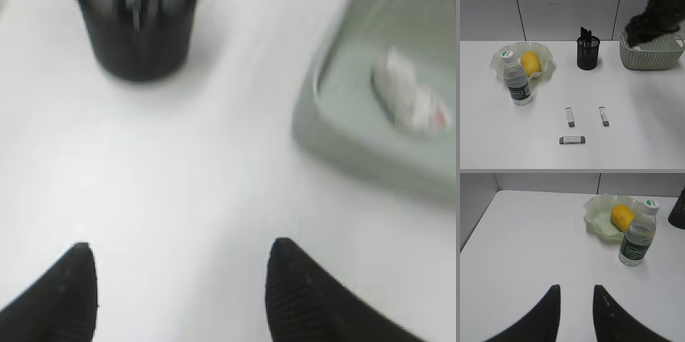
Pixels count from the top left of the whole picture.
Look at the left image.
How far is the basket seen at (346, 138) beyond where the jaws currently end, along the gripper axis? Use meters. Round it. Approximately 0.14 m.
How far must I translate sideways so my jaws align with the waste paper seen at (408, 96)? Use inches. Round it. Right: 7 in.
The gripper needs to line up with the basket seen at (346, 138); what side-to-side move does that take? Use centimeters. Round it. Right: 10 cm.
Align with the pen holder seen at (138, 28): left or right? Left.
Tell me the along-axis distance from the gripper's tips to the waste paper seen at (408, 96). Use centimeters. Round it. Approximately 22 cm.
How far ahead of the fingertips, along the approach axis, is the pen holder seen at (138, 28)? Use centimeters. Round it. Approximately 18 cm.
